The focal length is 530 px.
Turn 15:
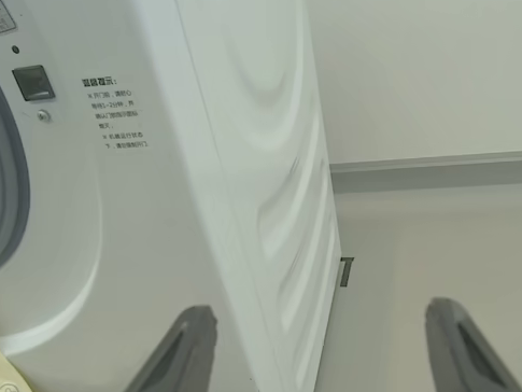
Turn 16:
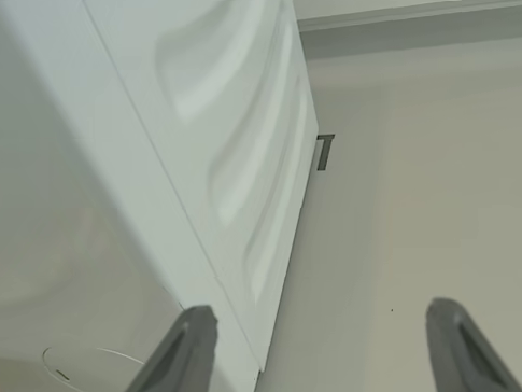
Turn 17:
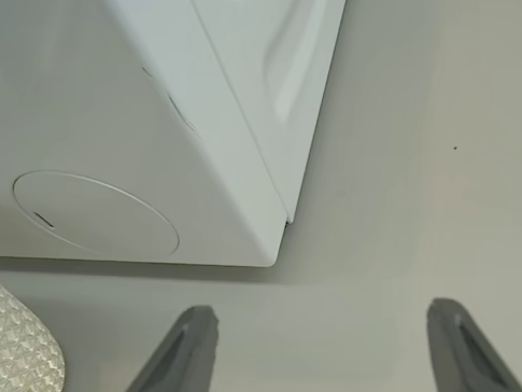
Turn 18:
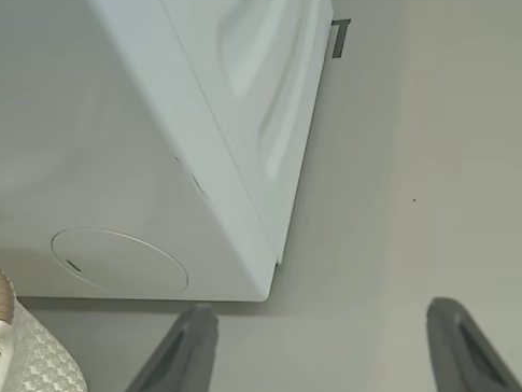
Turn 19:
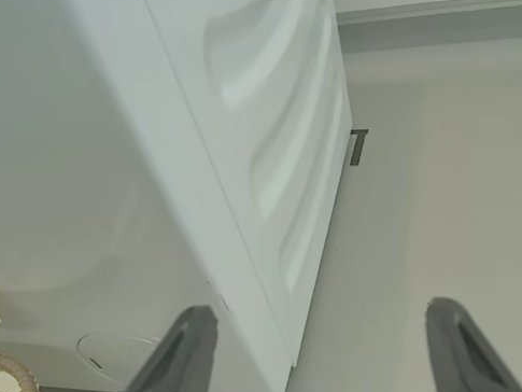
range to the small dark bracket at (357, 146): 74 cm
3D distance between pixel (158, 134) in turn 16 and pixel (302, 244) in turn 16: 33 cm
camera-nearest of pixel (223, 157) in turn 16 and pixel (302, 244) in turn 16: pixel (223, 157) in turn 16
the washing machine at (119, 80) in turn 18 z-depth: 28 cm
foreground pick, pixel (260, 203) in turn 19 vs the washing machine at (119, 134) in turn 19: the washing machine at (119, 134) in turn 19
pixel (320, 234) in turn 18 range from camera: 51 cm
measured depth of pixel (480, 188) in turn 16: 63 cm
